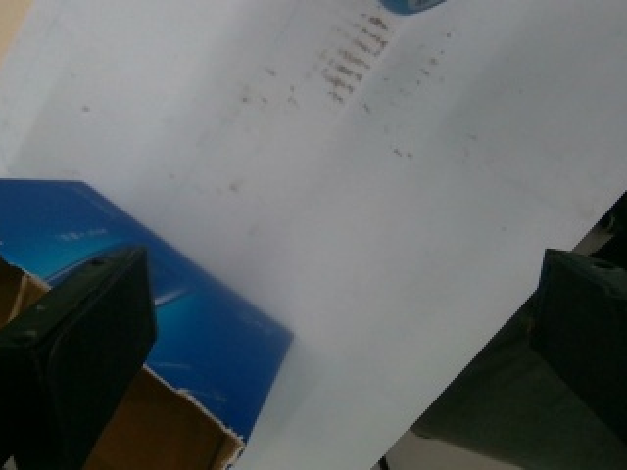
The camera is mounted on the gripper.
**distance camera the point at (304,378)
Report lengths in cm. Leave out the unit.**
39.5

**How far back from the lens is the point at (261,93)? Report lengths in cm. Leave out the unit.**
36.2

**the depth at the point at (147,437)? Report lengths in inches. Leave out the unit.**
12.9

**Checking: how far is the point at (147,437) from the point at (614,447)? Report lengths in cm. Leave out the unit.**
44.9

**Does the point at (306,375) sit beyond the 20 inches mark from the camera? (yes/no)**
no

